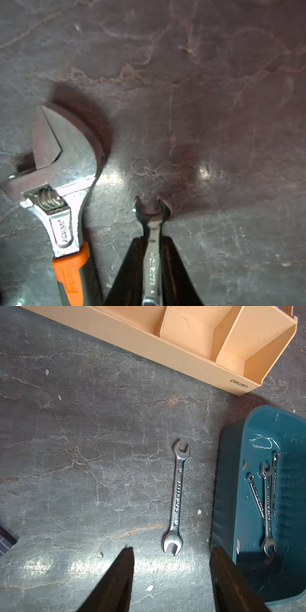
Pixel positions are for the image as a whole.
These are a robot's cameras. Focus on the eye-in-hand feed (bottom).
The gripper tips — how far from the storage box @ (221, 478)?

Around 6.9 in, I'd say.

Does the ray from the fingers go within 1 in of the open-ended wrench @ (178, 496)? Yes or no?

No.

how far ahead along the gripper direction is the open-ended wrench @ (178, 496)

Something like 5.3 in.

